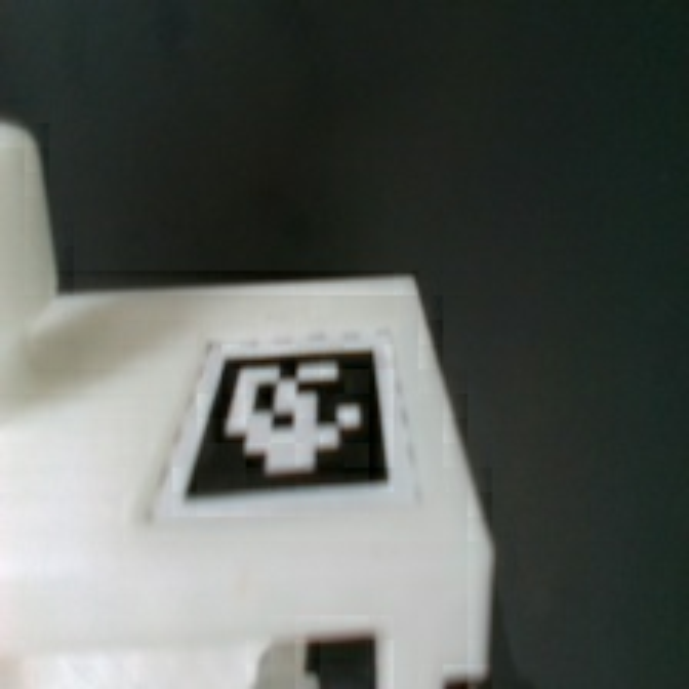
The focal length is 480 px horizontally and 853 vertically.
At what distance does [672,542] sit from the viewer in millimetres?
156

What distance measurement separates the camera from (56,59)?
121 millimetres

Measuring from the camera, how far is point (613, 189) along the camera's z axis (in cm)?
13.2

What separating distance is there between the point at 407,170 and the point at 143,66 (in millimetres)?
69

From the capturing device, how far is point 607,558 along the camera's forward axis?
15.7 centimetres

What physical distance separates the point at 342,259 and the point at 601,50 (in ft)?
0.238

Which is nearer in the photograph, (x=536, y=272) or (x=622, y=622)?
(x=536, y=272)

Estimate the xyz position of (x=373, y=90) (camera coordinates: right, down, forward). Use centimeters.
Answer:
(0.6, -3.6, 12.4)

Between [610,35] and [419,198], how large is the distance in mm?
52

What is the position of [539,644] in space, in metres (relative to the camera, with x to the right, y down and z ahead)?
(0.064, 0.058, 0.164)

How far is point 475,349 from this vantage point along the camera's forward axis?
0.462ft

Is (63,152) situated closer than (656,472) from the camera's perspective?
Yes

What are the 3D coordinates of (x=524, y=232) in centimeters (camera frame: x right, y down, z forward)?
(4.8, -1.7, 13.4)

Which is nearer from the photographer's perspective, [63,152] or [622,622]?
[63,152]

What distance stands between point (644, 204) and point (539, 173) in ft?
0.098

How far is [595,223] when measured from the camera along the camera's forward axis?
0.134m

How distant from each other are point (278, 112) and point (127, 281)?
0.162 feet

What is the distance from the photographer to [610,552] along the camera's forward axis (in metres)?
0.157

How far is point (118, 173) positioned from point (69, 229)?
17mm

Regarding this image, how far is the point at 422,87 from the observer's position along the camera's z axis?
0.125 meters

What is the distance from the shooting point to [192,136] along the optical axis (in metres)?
0.126
